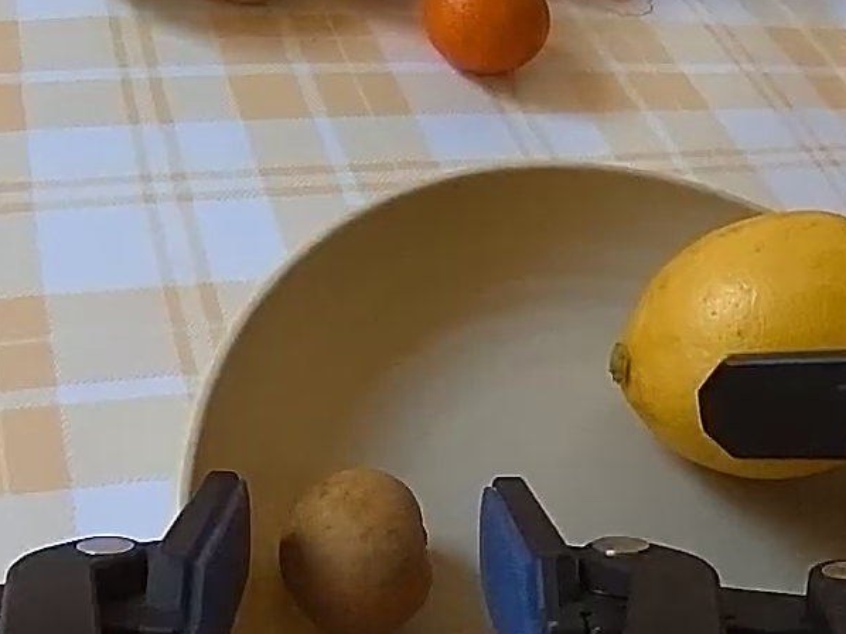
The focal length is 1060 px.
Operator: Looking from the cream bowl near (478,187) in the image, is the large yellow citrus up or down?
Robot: down
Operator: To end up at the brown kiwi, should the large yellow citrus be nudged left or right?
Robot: left
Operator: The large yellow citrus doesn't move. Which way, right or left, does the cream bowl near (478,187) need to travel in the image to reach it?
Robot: right
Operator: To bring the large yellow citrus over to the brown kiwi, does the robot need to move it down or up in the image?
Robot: down
